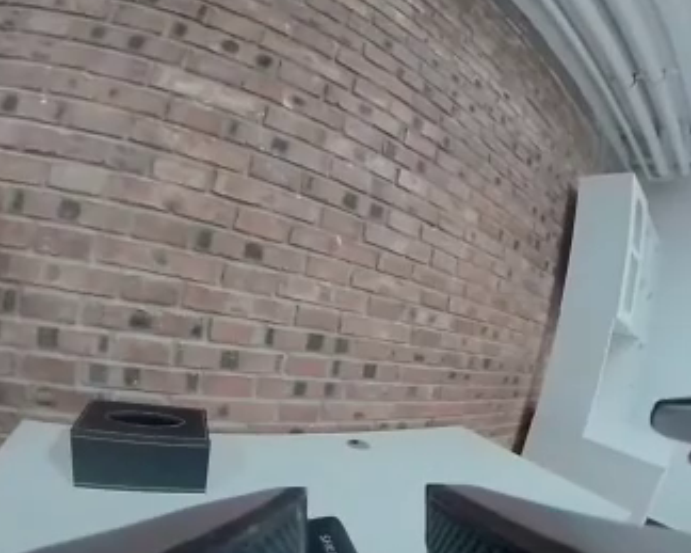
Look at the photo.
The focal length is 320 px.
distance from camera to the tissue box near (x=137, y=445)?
About 37.4 cm.
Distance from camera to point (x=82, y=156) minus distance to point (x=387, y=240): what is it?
About -34.4 cm.
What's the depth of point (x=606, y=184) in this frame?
About 118.6 cm.
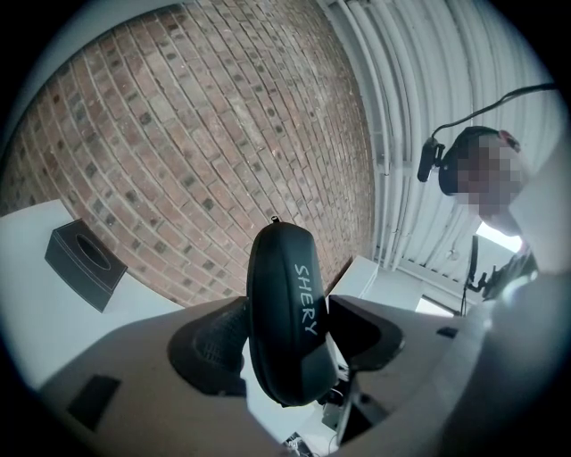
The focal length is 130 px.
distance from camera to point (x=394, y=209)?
About 125.5 cm.
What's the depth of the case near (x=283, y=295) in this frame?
About 9.6 cm.
